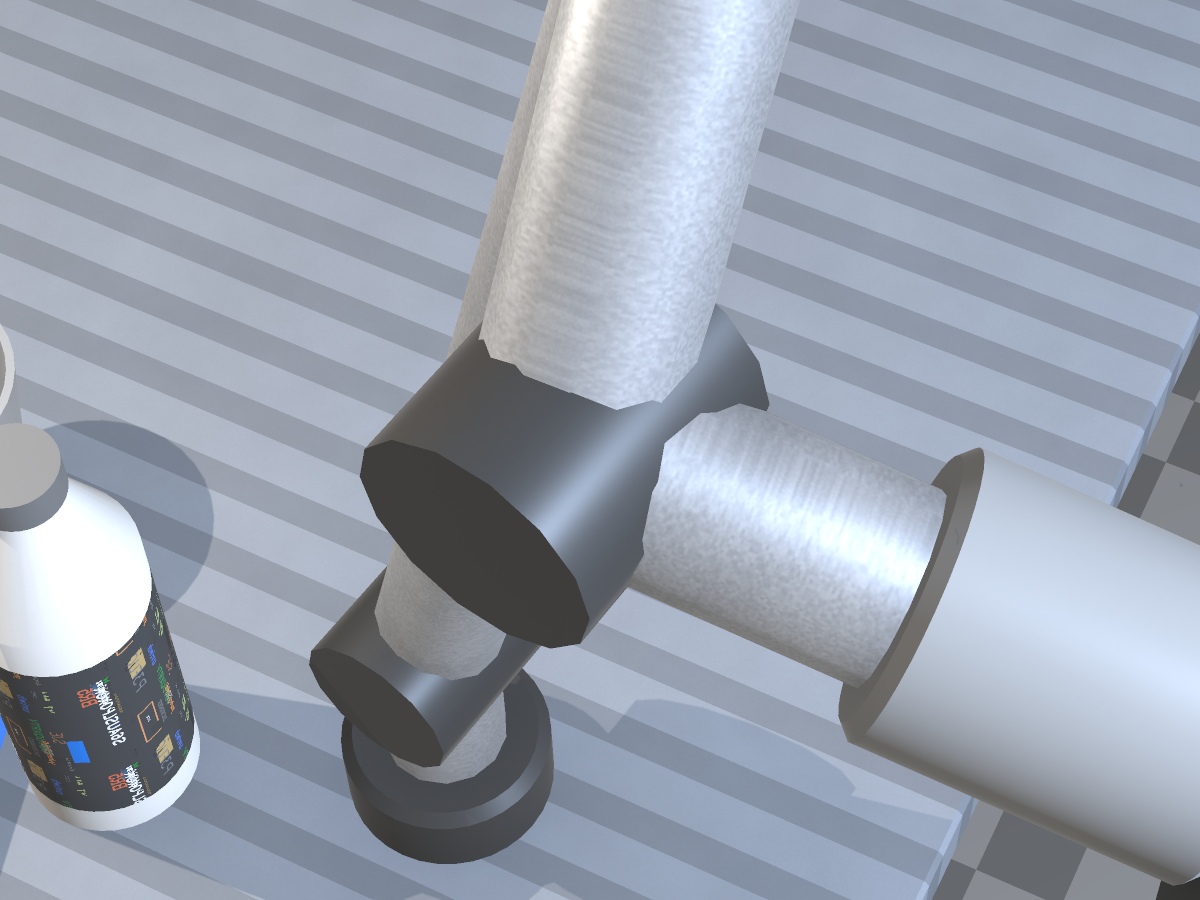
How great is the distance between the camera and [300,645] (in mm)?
992

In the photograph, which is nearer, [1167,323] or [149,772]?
[149,772]

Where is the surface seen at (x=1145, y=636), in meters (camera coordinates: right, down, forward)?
(0.099, 0.034, 0.505)

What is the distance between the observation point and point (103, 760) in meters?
0.912

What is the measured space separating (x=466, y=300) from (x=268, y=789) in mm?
335

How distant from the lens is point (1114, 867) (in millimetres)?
1674

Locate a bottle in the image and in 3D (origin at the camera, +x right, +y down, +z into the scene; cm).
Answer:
(85, 648), at (-15.8, 6.1, 85.5)

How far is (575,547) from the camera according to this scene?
1.639ft

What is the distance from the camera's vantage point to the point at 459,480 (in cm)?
50.1

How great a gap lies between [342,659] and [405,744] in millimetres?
39

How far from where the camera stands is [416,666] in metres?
0.851

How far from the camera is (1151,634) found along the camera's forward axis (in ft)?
1.658

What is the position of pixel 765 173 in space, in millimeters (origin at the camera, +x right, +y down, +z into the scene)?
(66, -110, 1107)

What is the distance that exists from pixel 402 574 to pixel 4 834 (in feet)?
0.745

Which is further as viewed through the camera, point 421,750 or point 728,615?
point 421,750

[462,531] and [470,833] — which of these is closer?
[462,531]

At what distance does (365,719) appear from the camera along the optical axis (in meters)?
0.885

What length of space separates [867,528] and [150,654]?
16.72 inches
